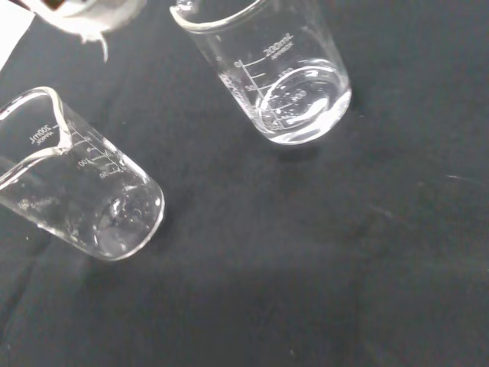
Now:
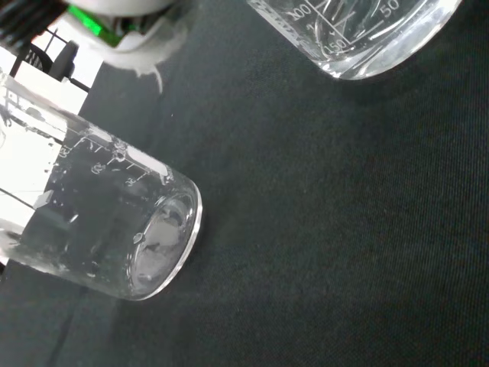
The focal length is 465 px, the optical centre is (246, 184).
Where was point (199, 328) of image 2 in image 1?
[166, 279]
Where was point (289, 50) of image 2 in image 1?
[234, 106]
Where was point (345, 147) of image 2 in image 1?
[272, 182]
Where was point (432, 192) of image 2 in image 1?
[317, 216]
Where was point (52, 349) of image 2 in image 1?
[8, 295]
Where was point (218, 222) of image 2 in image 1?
[178, 214]
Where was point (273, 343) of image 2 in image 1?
[223, 288]
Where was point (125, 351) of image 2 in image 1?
[97, 294]
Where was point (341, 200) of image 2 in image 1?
[268, 213]
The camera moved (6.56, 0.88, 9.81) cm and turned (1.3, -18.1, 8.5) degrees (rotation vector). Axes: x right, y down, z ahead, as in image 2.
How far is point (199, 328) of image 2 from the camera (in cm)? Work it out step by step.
In image 1: (166, 279)
Lens distortion: small
Corrected for the turn = (166, 279) rotated by (-1.3, 18.1, -8.5) degrees = (329, 290)
Parallax in x = 329 - 199 = 130 px
Pixels from centre = 329 - 246 = 83 px
Depth = (focal length * move right - pixels from centre * move ahead) / parallax = (465 * 6.56 - 83 * 9.81) / 130 = (3050.4 - 814.23) / 130 = 2236.17 / 130 = 17.2 cm
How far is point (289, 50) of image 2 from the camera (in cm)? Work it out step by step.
In image 1: (234, 106)
Lens distortion: small
Corrected for the turn = (234, 106) rotated by (-1.3, 18.1, -8.5) degrees = (373, 106)
Parallax in x = 373 - 289 = 84 px
Pixels from centre = 373 - 246 = 127 px
Depth = (focal length * move right - pixels from centre * move ahead) / parallax = (465 * 6.56 - 127 * 9.81) / 84 = (3050.4 - 1245.87) / 84 = 1804.53 / 84 = 21.5 cm
